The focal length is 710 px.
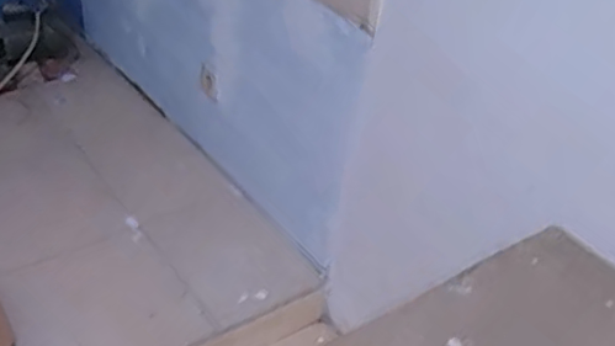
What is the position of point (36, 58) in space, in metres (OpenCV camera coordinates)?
(-0.910, -0.387, 2.320)

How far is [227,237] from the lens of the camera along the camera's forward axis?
5.751 ft

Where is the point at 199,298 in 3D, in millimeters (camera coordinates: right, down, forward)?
(-257, 298, 1641)

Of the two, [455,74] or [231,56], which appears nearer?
[455,74]

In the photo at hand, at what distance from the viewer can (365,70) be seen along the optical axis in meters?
1.371

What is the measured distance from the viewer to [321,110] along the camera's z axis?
1.558 m

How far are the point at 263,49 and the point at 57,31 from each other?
1002mm

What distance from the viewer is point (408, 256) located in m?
1.499

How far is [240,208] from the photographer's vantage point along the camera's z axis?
1819 millimetres

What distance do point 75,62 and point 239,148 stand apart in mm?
830

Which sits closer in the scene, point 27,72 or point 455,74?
point 455,74

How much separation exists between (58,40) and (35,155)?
0.465 metres

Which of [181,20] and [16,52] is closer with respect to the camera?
[181,20]

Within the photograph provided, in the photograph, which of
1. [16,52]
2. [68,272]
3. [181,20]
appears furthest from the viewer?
[16,52]

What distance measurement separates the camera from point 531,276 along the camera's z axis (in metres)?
0.698

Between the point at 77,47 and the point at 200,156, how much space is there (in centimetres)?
68.3

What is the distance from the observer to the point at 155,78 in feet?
7.240

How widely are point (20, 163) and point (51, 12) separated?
22.01 inches

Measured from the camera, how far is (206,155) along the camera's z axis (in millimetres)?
2053

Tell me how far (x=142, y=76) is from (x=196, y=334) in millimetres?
1060

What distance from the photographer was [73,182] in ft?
6.530

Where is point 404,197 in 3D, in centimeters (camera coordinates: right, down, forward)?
(19.6, 5.1, 146.2)

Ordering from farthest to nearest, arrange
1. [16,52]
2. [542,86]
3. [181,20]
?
[16,52] > [181,20] > [542,86]
